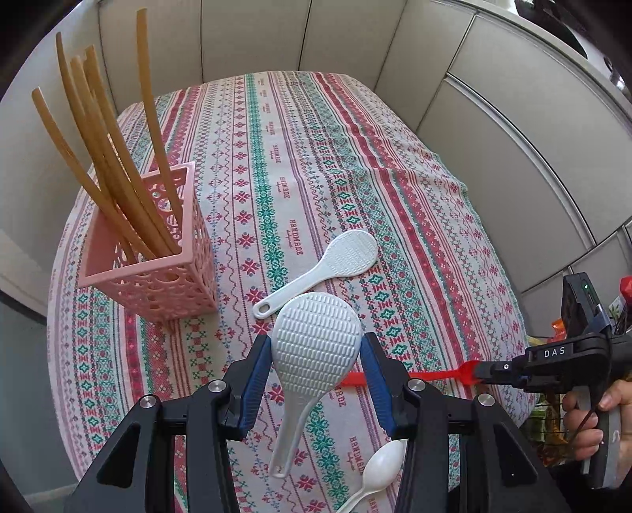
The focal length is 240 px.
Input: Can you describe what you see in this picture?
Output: My black and blue gripper is over a round table with a patterned cloth, which holds white paddles, a white spoon, a red utensil and a pink basket of wooden sticks, while a hand holds another black gripper device on the right.
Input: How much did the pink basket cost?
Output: I can't tell its price from the photo.
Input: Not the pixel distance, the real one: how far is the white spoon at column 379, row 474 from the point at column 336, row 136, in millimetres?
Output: 437 mm
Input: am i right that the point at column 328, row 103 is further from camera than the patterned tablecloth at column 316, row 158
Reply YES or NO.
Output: YES
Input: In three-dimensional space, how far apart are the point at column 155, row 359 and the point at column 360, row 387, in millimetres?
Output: 184 mm
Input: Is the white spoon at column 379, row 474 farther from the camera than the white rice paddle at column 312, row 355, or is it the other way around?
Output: The white spoon
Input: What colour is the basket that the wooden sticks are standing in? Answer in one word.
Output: Pink
